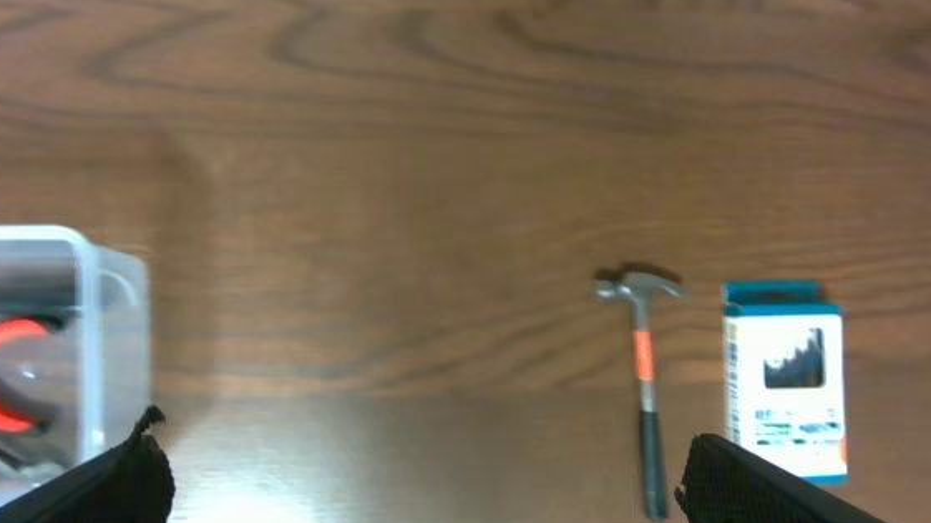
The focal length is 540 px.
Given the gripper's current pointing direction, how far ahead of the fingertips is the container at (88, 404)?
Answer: 16.2 centimeters ahead.
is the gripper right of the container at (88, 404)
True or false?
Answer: true
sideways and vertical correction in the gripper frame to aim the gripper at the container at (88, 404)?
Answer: You'd move 18.0 centimeters left and 10.8 centimeters down.
